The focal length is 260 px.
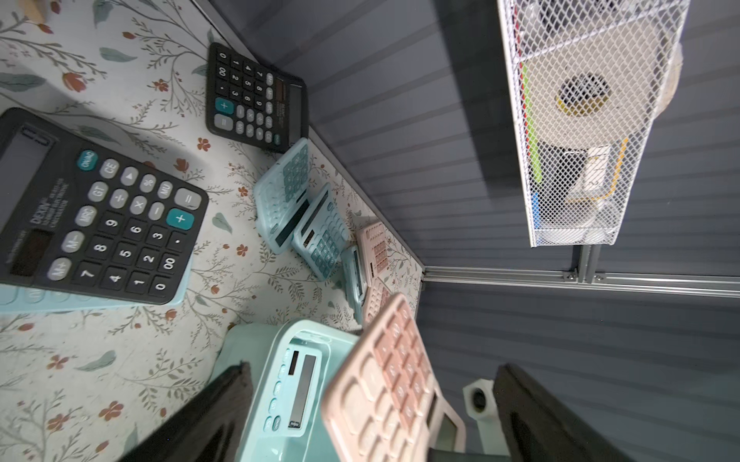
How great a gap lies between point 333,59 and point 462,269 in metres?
0.711

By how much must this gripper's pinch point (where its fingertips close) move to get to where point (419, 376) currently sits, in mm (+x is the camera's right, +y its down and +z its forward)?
(40, 59, 114)

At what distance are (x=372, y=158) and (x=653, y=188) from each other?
0.488 metres

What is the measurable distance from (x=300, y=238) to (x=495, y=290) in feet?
2.188

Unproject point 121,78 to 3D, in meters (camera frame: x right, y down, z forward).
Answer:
(-0.266, -0.153, 0.278)

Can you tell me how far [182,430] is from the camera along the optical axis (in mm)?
65

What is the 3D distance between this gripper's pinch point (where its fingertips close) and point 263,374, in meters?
0.202

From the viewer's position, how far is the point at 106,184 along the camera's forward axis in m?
0.228

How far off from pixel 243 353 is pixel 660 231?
75.6 centimetres

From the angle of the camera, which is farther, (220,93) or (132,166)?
(220,93)

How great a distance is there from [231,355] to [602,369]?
2.602 ft

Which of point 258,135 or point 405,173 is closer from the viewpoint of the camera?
point 258,135

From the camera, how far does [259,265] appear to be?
1.309 ft

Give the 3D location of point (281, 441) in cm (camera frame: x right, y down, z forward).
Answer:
(-14.0, 31.3, 41.2)

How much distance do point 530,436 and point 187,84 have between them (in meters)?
0.441

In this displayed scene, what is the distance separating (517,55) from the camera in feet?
0.728

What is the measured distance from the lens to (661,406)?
541mm

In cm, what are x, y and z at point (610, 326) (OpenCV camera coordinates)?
(59.5, 22.1, 64.1)

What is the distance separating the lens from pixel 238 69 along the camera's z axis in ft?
1.203

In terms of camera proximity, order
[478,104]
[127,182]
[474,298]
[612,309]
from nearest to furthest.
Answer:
[127,182] → [478,104] → [612,309] → [474,298]

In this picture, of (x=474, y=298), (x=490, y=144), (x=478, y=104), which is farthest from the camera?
(x=474, y=298)

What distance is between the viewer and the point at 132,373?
274 millimetres

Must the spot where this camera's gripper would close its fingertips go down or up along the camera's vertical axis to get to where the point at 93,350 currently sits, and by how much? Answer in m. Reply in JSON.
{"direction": "down", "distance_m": 0.059}

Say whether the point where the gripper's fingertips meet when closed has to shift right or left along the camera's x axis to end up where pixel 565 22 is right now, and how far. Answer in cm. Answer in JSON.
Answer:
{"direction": "right", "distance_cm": 15.0}

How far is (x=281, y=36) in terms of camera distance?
1.312ft

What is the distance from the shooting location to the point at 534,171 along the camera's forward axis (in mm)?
319
